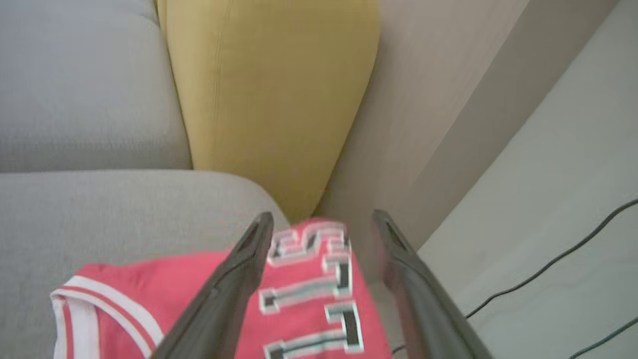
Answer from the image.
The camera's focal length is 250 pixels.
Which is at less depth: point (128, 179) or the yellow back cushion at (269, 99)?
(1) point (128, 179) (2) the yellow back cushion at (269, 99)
(1) point (128, 179)
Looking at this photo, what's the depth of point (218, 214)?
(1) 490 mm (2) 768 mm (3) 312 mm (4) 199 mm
(3) 312 mm
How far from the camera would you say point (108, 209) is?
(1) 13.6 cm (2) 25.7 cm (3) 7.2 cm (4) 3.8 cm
(2) 25.7 cm
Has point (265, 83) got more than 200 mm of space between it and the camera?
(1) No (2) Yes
(2) Yes
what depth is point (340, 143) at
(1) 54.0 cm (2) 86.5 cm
(1) 54.0 cm
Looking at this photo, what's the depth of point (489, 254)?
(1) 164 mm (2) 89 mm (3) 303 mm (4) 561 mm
(4) 561 mm
